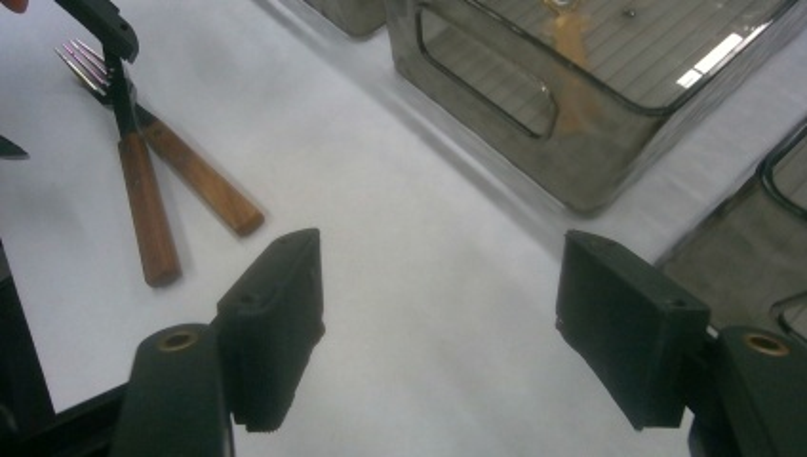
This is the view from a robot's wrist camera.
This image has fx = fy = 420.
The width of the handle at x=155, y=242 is 1.5 centimeters.
